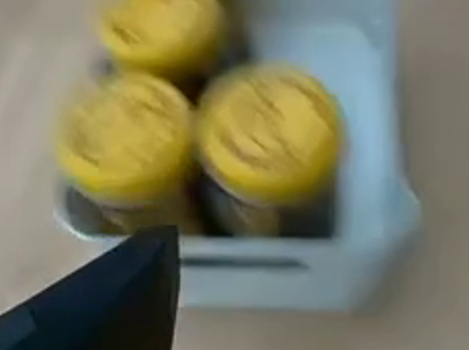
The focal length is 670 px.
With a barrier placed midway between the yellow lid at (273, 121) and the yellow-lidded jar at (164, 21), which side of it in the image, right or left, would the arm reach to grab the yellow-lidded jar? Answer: left
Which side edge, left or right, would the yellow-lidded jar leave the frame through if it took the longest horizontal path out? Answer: right
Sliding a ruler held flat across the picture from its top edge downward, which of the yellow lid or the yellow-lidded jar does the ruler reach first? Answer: the yellow-lidded jar
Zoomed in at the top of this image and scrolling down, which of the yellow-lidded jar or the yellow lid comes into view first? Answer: the yellow-lidded jar
